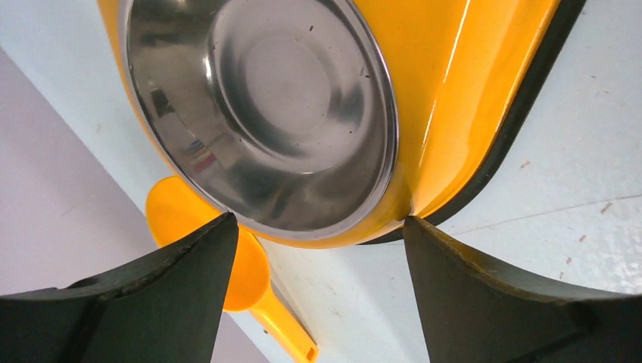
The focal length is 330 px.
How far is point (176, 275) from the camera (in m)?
0.089
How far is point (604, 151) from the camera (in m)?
0.128
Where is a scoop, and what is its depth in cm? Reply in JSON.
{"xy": [179, 212], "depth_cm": 21.9}
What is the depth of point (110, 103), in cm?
25.9
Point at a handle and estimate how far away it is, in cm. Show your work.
Location: (270, 313)
Endpoints: (275, 338), (296, 321)
Span in pixels = √((296 − 275)² + (338 − 321)²) = 27 px
Real span ≈ 2.3 cm
Distance = focal length × real span ÷ span in pixels = 330 × 2.3 ÷ 27 = 28.1 cm
